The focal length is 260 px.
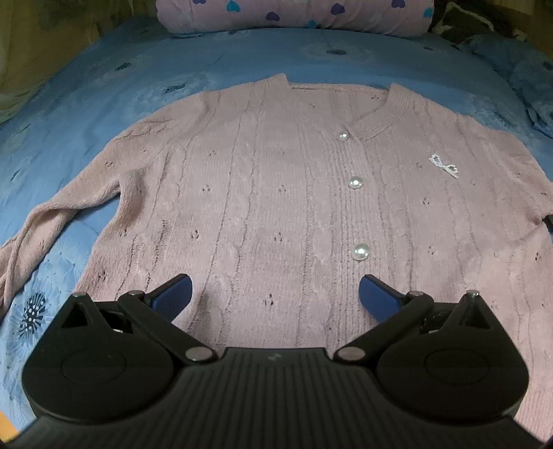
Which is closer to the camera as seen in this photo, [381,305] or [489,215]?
[381,305]

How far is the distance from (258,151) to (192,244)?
0.116 meters

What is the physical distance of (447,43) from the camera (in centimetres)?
63.0

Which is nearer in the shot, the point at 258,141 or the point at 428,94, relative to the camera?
the point at 258,141

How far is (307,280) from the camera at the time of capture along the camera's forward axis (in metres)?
0.172

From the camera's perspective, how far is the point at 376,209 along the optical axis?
200 mm

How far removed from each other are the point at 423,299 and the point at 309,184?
157mm

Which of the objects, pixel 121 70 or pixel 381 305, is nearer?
pixel 381 305

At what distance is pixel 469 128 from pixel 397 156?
14.8 cm

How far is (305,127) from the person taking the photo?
0.276 metres

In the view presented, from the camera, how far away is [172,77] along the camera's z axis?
43.2cm

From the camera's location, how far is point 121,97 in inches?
15.93

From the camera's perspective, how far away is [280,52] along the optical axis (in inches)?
18.96

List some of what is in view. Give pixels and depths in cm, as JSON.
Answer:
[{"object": "blue bedspread", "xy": [103, 86], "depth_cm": 47.6}, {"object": "small bow", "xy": [448, 168], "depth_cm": 22.9}, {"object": "pink knitted cardigan", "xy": [276, 193], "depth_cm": 22.2}]

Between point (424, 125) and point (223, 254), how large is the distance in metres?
0.281

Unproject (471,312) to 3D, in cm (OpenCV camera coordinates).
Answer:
(7.5, 3.6, 7.3)

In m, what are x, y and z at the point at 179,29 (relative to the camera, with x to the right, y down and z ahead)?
(-0.318, -0.613, 0.631)

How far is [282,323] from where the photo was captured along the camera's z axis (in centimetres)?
15.4
